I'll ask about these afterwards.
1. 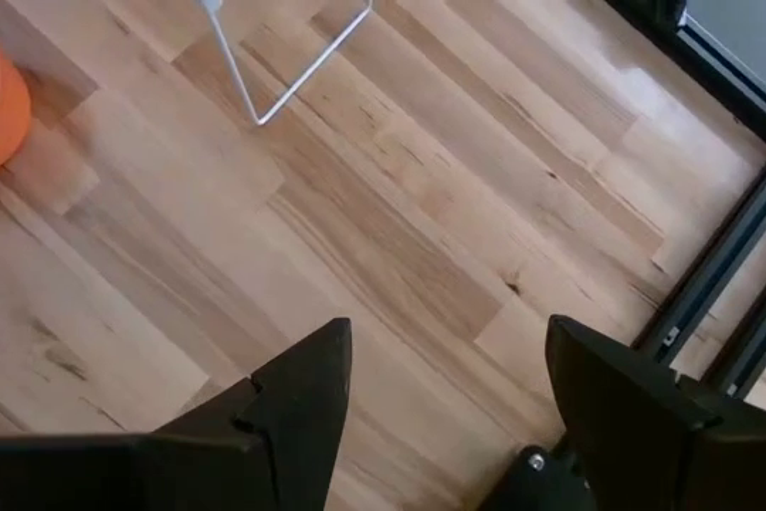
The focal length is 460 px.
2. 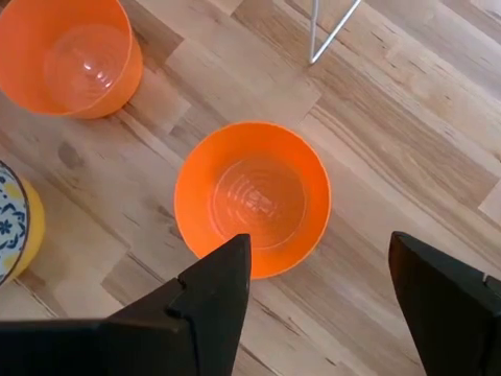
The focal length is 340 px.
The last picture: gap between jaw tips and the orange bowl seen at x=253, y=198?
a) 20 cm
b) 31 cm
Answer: a) 20 cm
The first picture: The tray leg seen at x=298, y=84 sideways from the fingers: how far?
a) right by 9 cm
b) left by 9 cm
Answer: b) left by 9 cm
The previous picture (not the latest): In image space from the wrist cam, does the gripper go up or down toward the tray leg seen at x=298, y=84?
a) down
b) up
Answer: b) up
